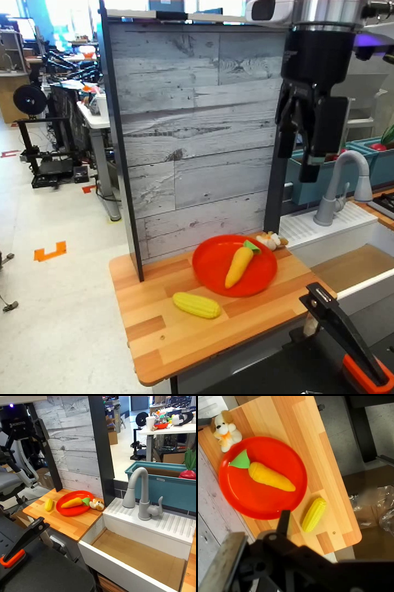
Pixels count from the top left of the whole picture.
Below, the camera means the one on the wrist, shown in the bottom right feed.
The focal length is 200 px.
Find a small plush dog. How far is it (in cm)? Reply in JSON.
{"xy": [226, 431], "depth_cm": 36.8}
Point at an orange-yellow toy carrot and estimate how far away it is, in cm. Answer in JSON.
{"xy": [270, 478], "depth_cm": 40.2}
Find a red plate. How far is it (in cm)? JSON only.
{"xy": [260, 500], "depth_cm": 44.9}
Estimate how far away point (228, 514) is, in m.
0.422
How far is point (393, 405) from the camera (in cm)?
95.6
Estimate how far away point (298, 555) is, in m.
0.089
